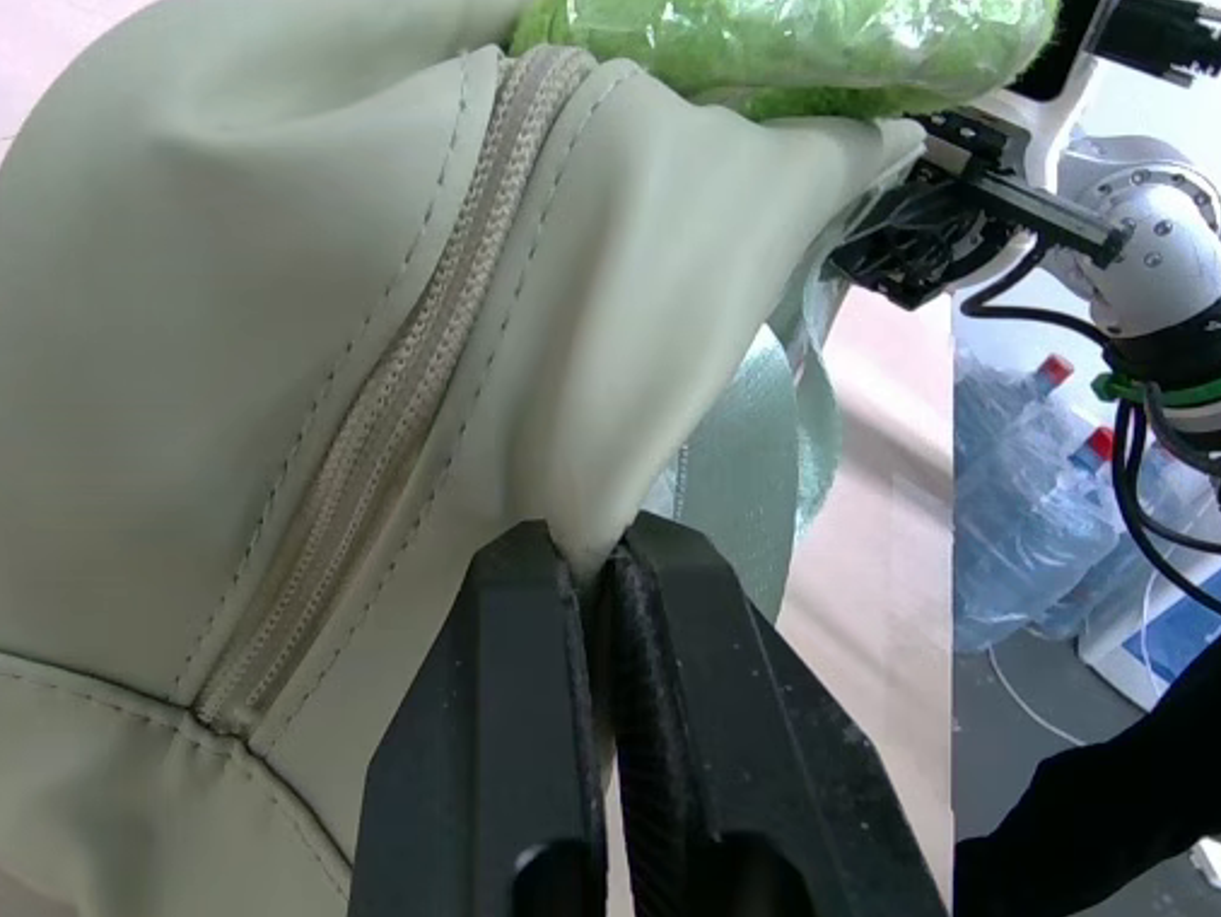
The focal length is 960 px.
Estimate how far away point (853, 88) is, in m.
0.12
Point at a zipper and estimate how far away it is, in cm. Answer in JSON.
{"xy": [375, 452], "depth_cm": 10.2}
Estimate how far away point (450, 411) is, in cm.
9.9
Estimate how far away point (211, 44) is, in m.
0.10
